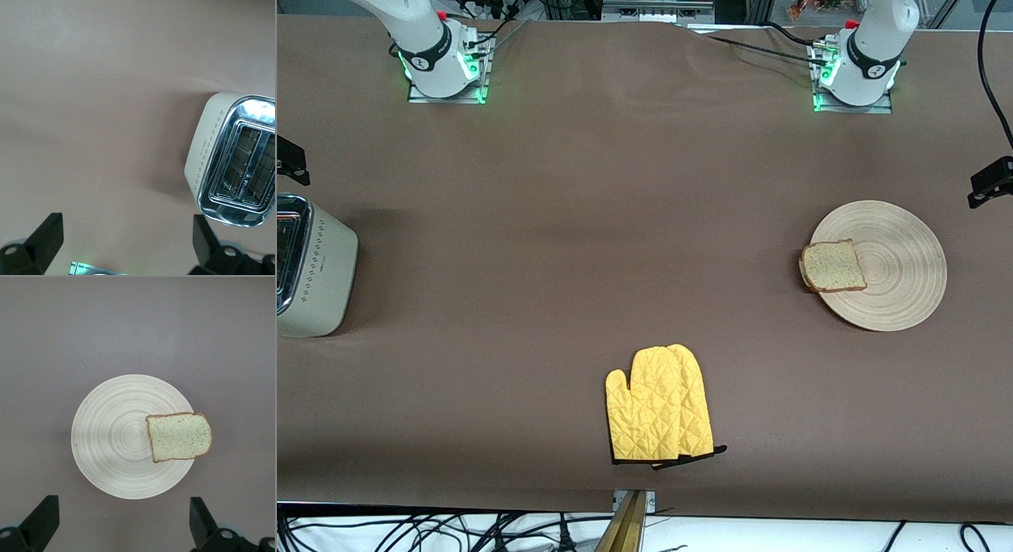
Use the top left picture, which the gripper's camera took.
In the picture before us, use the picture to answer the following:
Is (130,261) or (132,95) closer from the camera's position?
(132,95)

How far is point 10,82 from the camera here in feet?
1.808

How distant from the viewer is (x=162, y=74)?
1.751 feet

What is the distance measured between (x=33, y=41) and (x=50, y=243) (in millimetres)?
527

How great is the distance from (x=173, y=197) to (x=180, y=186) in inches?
1.47

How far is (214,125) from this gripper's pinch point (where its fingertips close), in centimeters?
31.0

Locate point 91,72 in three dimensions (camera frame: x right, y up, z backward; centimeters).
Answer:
(-11.1, 15.7, -53.9)

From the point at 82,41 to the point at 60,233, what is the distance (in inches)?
18.88

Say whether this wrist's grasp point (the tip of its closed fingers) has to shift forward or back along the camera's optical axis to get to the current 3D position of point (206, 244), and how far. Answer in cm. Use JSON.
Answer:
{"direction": "back", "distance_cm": 5.1}

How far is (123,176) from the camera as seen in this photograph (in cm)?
59.5

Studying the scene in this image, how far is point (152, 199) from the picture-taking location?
0.607m

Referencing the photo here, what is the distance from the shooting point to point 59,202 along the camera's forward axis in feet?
2.028

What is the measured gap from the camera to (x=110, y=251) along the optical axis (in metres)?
0.649

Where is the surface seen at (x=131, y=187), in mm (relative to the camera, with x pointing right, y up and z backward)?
(-16, -137, -601)

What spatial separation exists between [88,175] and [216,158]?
34.6cm

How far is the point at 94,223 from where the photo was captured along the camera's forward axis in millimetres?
629

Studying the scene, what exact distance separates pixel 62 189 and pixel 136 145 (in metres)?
0.238

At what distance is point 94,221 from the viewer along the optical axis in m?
0.628

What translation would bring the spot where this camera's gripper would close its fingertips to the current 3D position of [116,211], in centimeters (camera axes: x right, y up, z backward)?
(-5.2, -14.5, -45.5)

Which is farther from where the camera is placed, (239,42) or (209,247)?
(239,42)

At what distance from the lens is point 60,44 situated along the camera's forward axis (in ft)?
1.731

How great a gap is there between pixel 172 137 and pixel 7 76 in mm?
433

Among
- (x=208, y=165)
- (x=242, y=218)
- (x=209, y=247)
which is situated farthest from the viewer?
(x=242, y=218)

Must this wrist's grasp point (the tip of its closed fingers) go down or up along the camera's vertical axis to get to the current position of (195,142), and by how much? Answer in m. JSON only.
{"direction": "up", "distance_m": 0.047}

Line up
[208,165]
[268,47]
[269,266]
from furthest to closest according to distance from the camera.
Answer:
1. [268,47]
2. [208,165]
3. [269,266]

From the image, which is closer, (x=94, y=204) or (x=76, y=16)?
(x=76, y=16)

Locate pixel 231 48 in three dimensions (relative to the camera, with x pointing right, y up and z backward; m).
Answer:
(0.221, 0.210, -0.514)
